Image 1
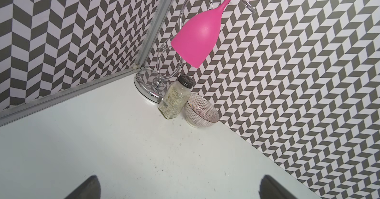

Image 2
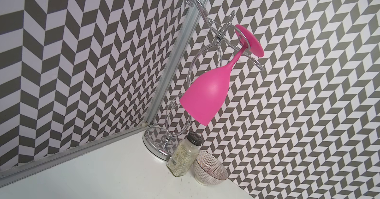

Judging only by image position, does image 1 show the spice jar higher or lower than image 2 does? higher
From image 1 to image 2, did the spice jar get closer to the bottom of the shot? yes
